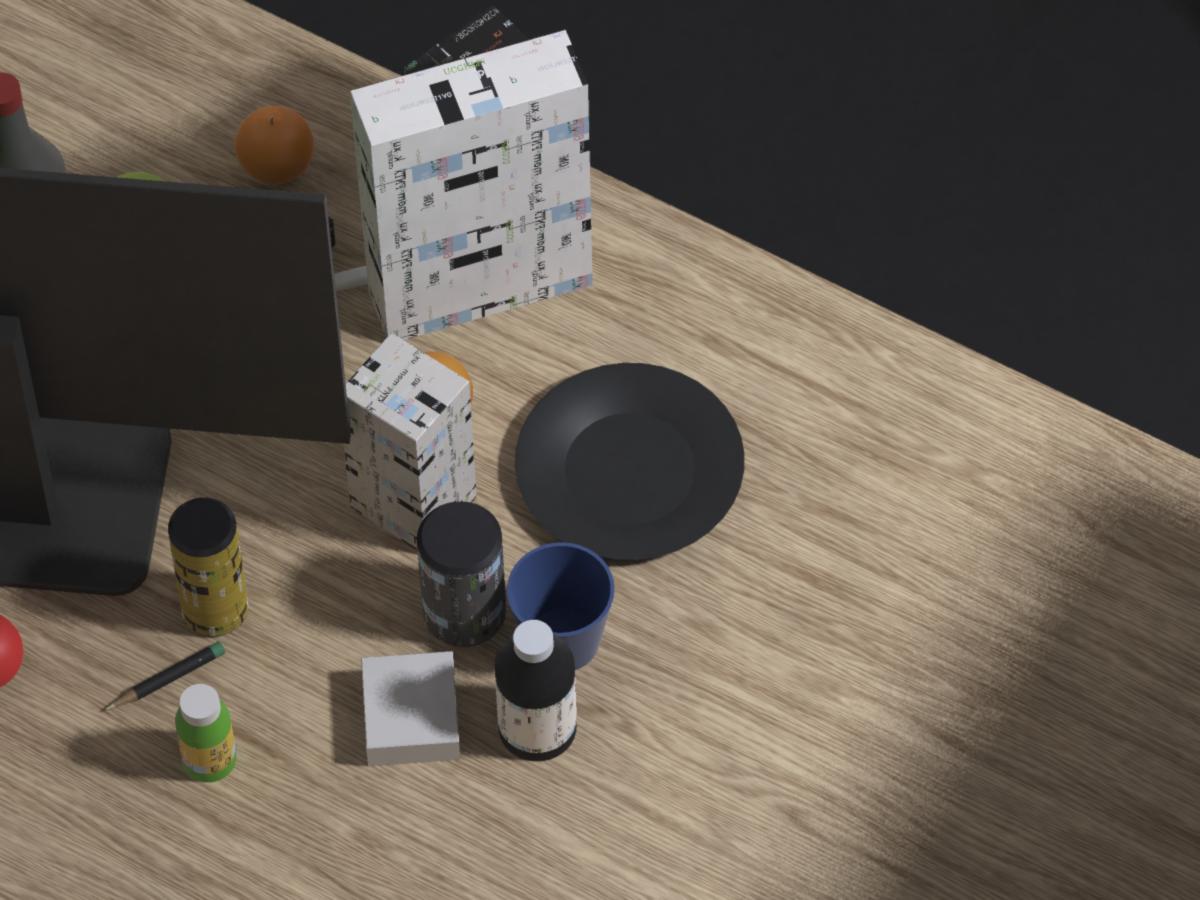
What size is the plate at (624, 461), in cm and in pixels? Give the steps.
Physical size ≈ 18.4 cm
Endpoints: (515, 461), (744, 461)
Size in pixels = 744 − 515 = 229 px
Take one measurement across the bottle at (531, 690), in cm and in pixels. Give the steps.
Physical size ≈ 6.0 cm
Endpoints: (496, 692), (575, 689)
Size in pixels = √((575 − 496)² + (692 − 689)²) = 79 px
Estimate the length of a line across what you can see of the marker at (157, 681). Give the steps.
Physical size ≈ 10.2 cm
Endpoints: (107, 708), (222, 647)
Size in pixels = √((222 − 107)² + (708 − 647)²) = 130 px
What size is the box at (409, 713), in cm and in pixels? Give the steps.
Physical size ≈ 8.5 cm
Endpoints: (406, 655), (413, 762)
Size in pixels = √((413 − 406)² + (762 − 655)²) = 107 px
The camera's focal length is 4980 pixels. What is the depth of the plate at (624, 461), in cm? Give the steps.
Depth = focal length × physical size ÷ size in pixels = 4980 × 18.4 ÷ 229 = 400.1 cm
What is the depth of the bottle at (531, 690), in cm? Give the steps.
Depth = focal length × physical size ÷ size in pixels = 4980 × 6.0 ÷ 79 = 378.2 cm
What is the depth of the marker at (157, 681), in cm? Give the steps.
Depth = focal length × physical size ÷ size in pixels = 4980 × 10.2 ÷ 130 = 390.7 cm
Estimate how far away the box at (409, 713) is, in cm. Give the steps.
Depth = focal length × physical size ÷ size in pixels = 4980 × 8.5 ÷ 107 = 395.6 cm
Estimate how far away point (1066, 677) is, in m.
3.908
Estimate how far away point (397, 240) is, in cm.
395.1
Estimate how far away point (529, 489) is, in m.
3.984
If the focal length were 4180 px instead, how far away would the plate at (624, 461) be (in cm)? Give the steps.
Depth = focal length × physical size ÷ size in pixels = 4180 × 18.4 ÷ 229 = 335.9 cm
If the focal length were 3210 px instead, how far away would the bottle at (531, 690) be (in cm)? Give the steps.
Depth = focal length × physical size ÷ size in pixels = 3210 × 6.0 ÷ 79 = 243.8 cm
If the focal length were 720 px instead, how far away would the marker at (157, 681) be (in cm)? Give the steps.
Depth = focal length × physical size ÷ size in pixels = 720 × 10.2 ÷ 130 = 56.5 cm
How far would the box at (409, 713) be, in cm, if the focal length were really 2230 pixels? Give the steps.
Depth = focal length × physical size ÷ size in pixels = 2230 × 8.5 ÷ 107 = 177.1 cm
